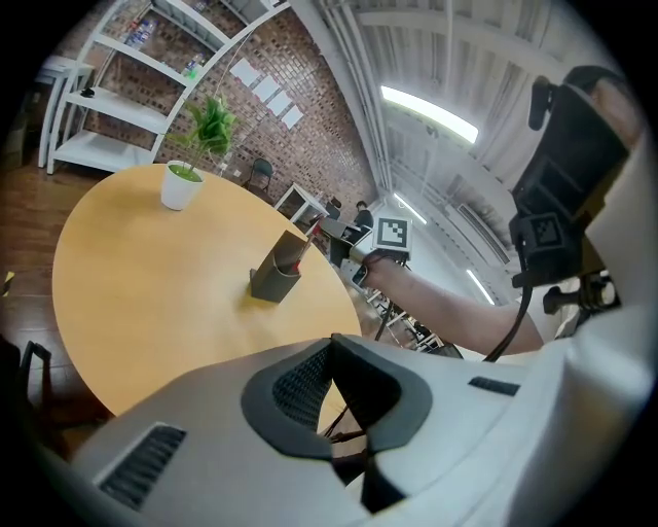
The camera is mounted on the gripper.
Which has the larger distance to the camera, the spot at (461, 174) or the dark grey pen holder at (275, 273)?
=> Probably the spot at (461, 174).
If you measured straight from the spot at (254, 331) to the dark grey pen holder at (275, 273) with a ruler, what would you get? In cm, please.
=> My estimate is 13 centimeters.
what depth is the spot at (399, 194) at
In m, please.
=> Roughly 4.08 meters.
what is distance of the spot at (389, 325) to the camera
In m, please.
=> Estimated at 3.33 meters.
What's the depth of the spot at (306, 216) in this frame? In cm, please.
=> It's roughly 365 centimeters from the lens.
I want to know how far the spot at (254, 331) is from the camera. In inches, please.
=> Roughly 11 inches.
